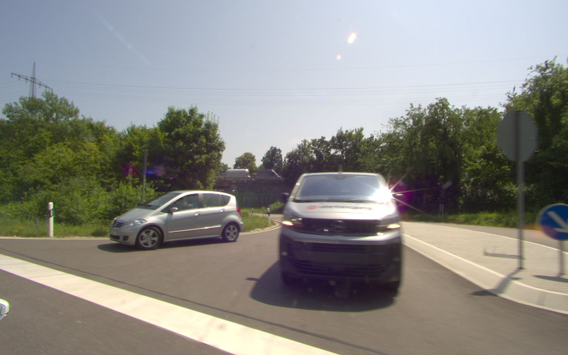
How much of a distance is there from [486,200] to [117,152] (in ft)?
106

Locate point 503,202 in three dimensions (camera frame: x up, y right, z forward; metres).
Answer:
(-2.12, 18.96, 26.71)

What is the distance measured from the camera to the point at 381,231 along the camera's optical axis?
4246 mm

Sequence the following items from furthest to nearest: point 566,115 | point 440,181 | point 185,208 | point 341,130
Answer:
point 341,130 > point 440,181 > point 566,115 > point 185,208

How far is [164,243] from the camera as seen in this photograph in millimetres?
8399

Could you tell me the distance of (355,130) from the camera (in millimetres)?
56681

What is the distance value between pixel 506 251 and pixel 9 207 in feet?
76.8

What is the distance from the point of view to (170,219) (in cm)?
821

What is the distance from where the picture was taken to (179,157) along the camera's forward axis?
70.1ft

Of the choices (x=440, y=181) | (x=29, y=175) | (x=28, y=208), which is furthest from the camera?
(x=440, y=181)

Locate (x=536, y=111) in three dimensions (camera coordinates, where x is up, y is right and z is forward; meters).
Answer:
(5.35, 21.21, 26.12)

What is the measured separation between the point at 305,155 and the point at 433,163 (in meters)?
25.7

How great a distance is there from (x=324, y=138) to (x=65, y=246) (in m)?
51.0

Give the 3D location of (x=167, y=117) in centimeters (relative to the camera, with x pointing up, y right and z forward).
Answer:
(440, -887, 2319)

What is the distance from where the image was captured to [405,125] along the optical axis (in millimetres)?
35899

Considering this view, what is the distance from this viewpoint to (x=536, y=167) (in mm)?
27387

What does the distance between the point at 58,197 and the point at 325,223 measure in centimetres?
1613

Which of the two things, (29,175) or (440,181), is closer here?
(29,175)

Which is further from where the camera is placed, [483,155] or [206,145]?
[483,155]

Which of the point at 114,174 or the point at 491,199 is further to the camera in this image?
the point at 491,199

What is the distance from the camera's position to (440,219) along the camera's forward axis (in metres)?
26.1

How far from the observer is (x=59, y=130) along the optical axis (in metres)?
29.9

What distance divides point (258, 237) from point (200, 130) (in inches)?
544
